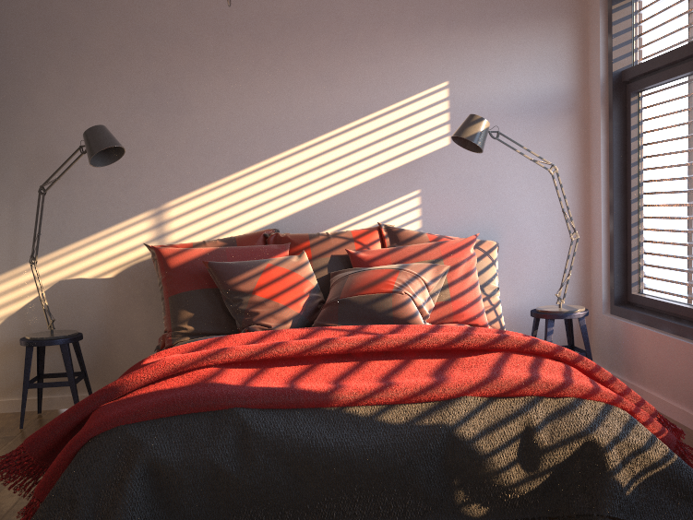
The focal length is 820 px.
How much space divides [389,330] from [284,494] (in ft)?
3.05

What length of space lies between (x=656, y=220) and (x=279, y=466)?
113 inches

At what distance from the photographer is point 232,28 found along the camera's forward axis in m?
4.90

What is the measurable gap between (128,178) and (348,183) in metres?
1.30

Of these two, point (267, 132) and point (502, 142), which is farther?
point (267, 132)

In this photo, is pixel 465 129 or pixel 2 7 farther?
pixel 2 7

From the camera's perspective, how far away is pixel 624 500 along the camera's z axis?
264 cm

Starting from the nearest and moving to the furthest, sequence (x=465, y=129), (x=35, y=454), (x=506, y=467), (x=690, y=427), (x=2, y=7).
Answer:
1. (x=506, y=467)
2. (x=35, y=454)
3. (x=690, y=427)
4. (x=465, y=129)
5. (x=2, y=7)

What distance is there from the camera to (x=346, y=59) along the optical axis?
4952 mm

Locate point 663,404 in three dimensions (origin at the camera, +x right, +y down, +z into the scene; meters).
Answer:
(1.64, 0.74, 4.13)

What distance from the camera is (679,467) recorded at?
2734 millimetres

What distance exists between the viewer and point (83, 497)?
260cm

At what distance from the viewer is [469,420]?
9.12ft

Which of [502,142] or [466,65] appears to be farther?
[466,65]

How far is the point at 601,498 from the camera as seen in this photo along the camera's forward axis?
2.64 metres

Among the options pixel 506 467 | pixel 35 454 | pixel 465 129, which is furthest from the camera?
pixel 465 129

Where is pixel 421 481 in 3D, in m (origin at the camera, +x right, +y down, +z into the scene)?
(0.25, 0.75, 2.72)

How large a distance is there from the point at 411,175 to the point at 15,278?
2436 mm

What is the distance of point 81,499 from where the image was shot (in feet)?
8.52

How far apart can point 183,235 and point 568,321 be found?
2373mm

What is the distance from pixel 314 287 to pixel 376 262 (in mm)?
378

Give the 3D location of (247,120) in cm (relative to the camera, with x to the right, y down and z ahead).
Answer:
(-58, -83, 494)

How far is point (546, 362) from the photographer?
3053 millimetres
